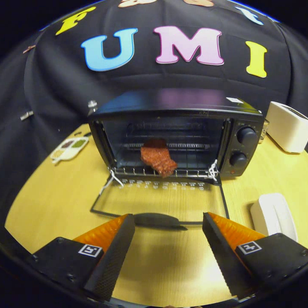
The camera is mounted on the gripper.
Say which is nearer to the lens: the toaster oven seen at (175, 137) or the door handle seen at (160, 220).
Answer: door handle
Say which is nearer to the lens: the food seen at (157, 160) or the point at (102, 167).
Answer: food seen at (157, 160)
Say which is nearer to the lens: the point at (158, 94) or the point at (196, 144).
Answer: point at (158, 94)
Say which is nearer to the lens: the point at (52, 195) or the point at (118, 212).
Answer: point at (118, 212)
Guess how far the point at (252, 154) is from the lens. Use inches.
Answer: 9.3
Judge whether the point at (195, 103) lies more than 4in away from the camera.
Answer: Yes.
